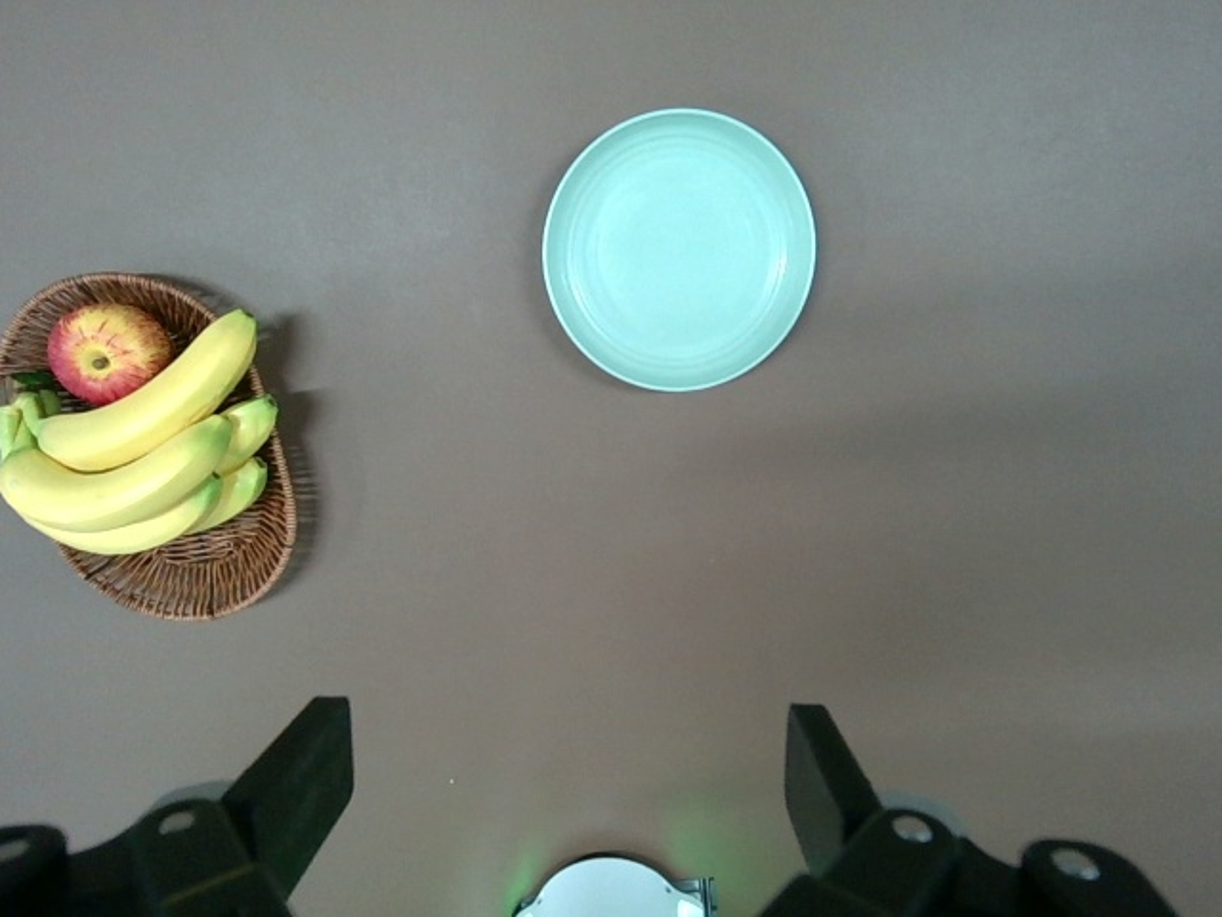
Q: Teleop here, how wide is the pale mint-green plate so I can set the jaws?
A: 19.8 centimeters
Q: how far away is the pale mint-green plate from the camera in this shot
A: 55.1 centimeters
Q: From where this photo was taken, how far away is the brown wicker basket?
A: 61.3 centimeters
